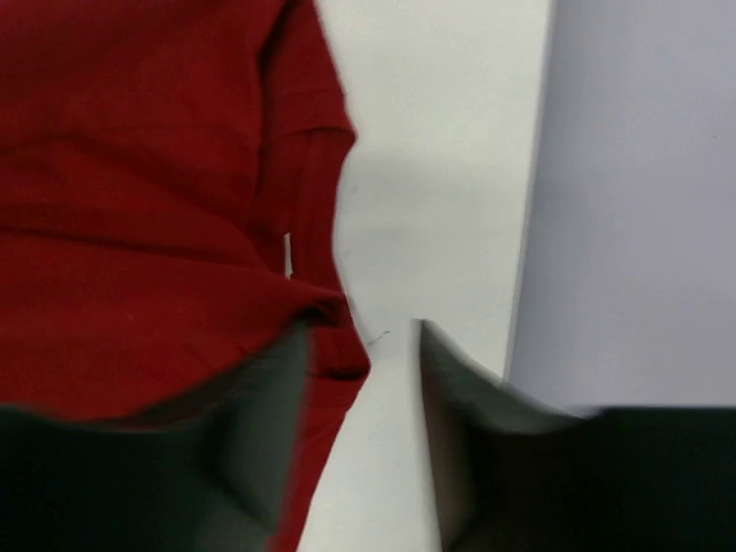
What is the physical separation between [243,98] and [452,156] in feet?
0.472

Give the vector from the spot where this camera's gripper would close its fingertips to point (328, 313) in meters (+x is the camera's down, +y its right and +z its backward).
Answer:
(0.006, -0.025, -0.134)

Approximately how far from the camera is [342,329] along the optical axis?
29.2 cm

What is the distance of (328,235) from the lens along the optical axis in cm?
27.5

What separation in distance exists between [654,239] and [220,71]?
288 millimetres

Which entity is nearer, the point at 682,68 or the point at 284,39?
the point at 284,39

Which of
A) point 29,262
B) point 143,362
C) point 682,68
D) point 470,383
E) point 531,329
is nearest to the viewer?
point 470,383

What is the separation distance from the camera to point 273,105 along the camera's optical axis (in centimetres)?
24.1

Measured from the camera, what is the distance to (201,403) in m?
0.080

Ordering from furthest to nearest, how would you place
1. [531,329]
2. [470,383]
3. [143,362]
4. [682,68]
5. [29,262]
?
[531,329] → [682,68] → [143,362] → [29,262] → [470,383]

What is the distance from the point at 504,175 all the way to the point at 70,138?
0.268 metres

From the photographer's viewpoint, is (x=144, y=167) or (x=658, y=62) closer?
(x=144, y=167)

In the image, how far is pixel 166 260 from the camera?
0.230m

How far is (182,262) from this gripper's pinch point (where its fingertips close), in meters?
0.130

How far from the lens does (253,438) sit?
80mm

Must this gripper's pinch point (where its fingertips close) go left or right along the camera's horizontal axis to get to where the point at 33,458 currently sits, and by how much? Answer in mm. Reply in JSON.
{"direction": "left", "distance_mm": 21}

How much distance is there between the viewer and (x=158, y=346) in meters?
0.238

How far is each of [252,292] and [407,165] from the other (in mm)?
128

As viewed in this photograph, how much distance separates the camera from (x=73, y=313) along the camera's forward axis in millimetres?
213

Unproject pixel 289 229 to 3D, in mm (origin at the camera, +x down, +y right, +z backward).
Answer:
(-26, -51, -262)

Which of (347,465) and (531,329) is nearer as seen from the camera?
(347,465)

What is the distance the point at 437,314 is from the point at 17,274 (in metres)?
0.246

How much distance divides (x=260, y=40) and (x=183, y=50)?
3.9cm

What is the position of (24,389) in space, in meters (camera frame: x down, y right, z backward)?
(0.056, -0.170, -0.215)

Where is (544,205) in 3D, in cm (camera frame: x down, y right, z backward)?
(-5.7, 13.9, -37.4)

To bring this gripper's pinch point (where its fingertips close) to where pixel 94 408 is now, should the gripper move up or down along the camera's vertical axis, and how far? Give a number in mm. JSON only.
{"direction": "down", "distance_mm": 52}

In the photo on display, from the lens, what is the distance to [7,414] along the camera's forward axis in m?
0.034
